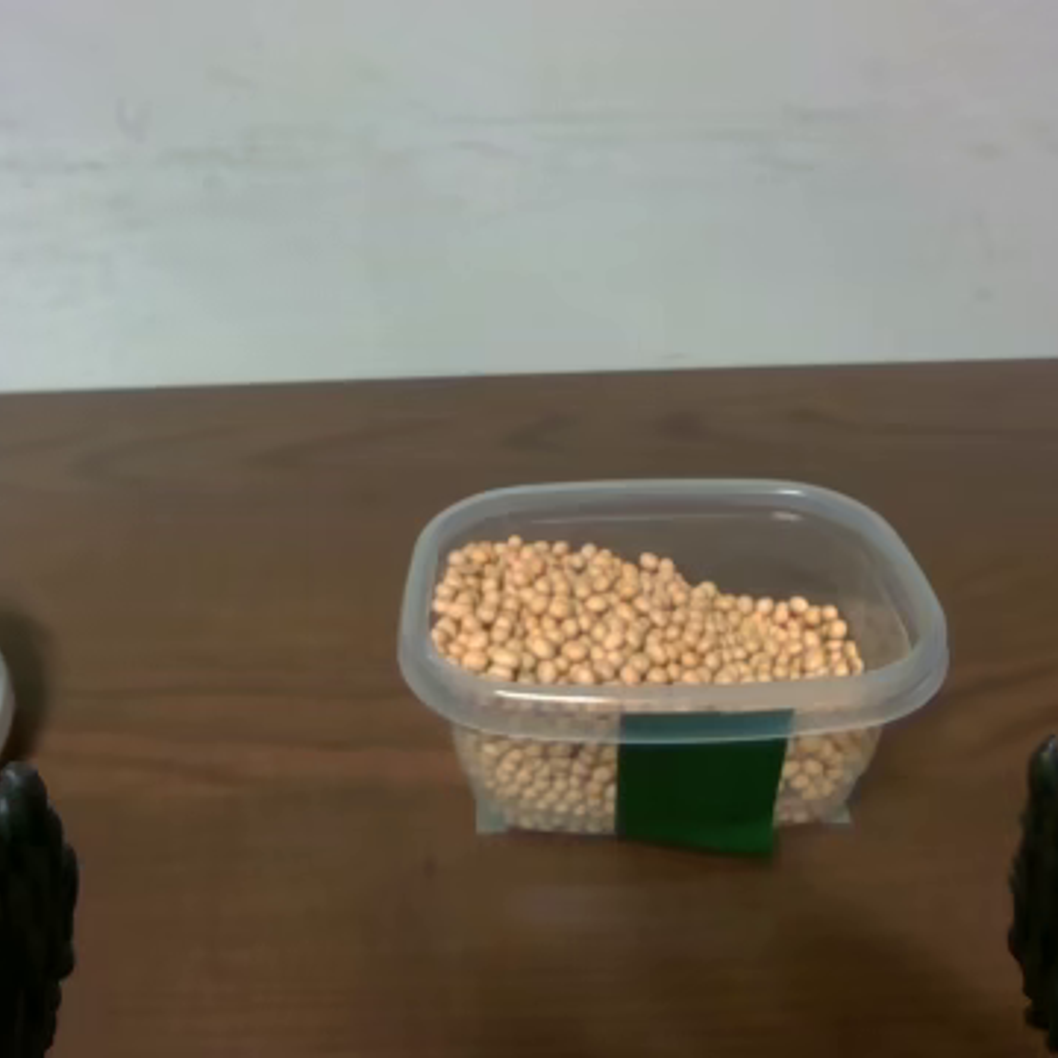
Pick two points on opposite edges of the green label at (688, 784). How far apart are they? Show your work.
Physical span: about 4.4 cm
Edges: (618, 784), (777, 784)
Span in pixels = 777 - 618 = 159 px
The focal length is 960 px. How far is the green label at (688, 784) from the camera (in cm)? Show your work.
Depth = focal length * physical span / span in pixels = 960 * 4.4 / 159 = 26.6 cm
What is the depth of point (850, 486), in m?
0.48
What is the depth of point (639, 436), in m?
0.54
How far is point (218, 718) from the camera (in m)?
0.35
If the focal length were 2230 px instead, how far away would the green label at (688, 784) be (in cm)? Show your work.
Depth = focal length * physical span / span in pixels = 2230 * 4.4 / 159 = 61.7 cm
